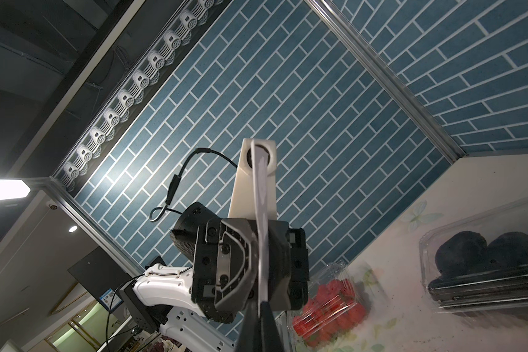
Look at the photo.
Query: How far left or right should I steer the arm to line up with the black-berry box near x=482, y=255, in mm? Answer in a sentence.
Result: Taken left-right from the claw, the black-berry box near x=482, y=255 is located 356 millimeters right.
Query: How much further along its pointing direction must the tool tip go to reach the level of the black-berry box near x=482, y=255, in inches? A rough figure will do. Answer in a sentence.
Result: Looking down the gripper's axis, the fingertips are behind the black-berry box near x=482, y=255 by 7 inches.
